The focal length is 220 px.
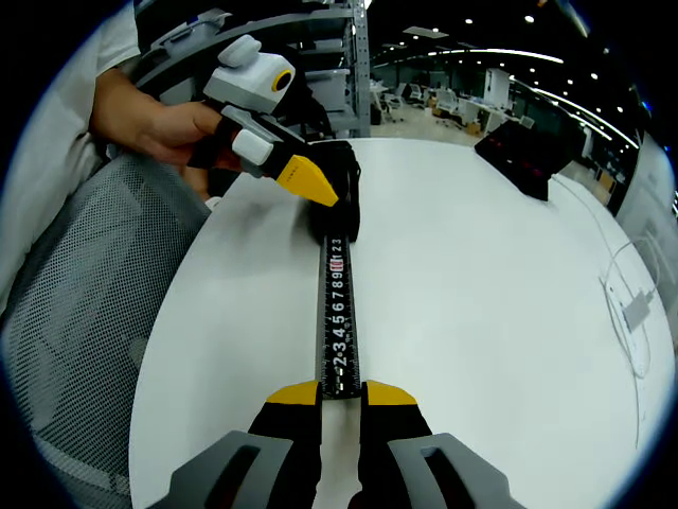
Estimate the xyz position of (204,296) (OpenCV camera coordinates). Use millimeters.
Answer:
(-129, 25, 182)

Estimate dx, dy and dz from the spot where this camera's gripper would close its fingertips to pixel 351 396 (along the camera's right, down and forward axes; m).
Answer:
(0.001, 0.010, -0.012)

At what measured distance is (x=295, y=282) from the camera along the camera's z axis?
0.617 ft

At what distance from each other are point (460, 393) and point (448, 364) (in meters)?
0.024

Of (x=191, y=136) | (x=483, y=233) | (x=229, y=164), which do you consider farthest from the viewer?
(x=483, y=233)

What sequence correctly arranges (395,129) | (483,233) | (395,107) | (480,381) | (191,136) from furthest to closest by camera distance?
(395,107) > (395,129) > (483,233) > (191,136) > (480,381)

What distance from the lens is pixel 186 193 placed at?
9.90 inches

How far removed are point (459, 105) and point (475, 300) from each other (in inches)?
185.89

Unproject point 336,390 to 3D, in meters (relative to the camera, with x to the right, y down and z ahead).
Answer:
(-0.003, 0.067, 0.112)

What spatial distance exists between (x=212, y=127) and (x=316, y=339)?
0.648ft

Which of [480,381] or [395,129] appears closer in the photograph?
[480,381]

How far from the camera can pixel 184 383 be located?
0.415 feet

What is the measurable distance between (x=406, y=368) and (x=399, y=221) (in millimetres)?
158

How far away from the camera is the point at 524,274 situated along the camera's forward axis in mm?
180

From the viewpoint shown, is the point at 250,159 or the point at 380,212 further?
the point at 380,212

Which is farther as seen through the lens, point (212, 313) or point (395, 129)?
point (395, 129)

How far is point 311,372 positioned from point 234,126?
19.7 centimetres

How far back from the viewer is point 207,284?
0.626 ft

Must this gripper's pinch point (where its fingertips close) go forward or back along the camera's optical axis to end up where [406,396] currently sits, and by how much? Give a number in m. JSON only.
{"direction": "back", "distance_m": 0.043}

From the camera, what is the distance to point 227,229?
0.247 meters

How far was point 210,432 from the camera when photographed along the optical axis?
105 millimetres

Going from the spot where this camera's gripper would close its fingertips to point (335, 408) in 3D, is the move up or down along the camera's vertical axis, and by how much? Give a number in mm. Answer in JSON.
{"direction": "down", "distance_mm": 25}

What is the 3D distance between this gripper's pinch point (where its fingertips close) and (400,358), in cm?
4.0

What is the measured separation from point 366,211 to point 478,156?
37.5 cm

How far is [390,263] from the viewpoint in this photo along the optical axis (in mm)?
198

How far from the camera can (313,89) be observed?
0.810 metres

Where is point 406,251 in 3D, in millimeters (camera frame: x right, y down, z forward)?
(61, -17, 206)
